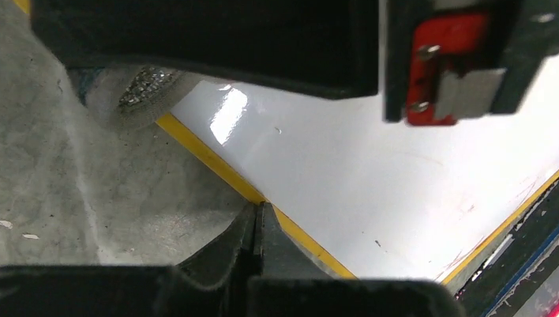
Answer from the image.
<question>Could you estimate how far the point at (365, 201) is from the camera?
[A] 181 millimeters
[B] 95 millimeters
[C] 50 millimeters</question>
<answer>A</answer>
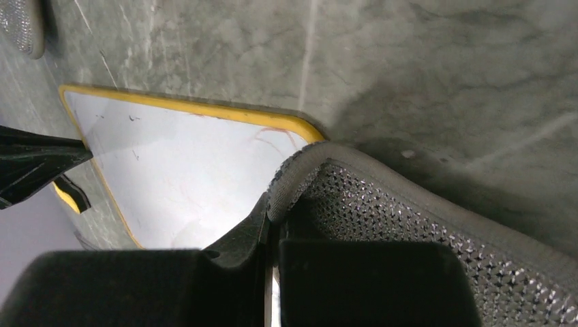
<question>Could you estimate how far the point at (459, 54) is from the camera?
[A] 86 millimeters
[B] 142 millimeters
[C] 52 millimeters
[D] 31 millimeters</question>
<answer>A</answer>
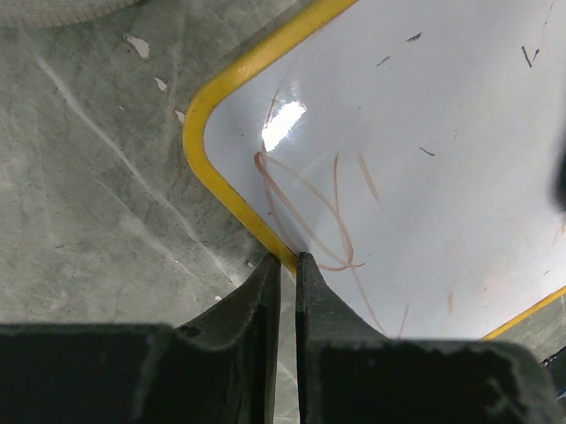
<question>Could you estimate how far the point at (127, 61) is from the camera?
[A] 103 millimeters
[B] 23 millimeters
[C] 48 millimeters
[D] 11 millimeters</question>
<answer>A</answer>
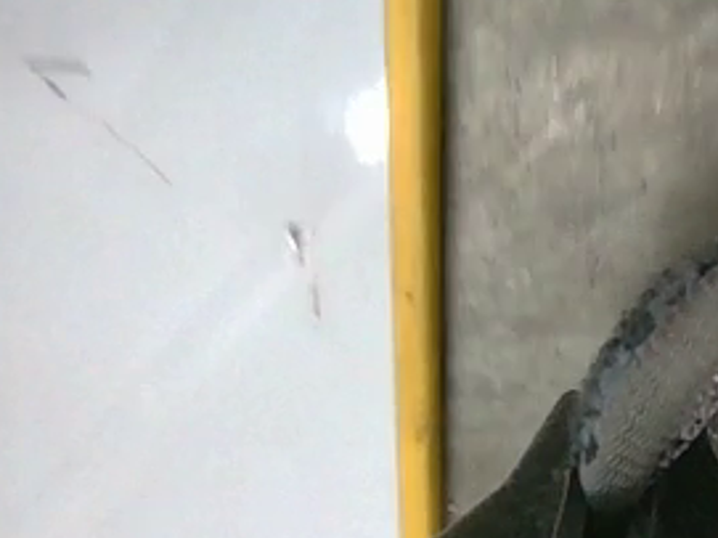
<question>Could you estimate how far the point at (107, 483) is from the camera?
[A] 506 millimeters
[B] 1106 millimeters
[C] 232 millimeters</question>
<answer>C</answer>
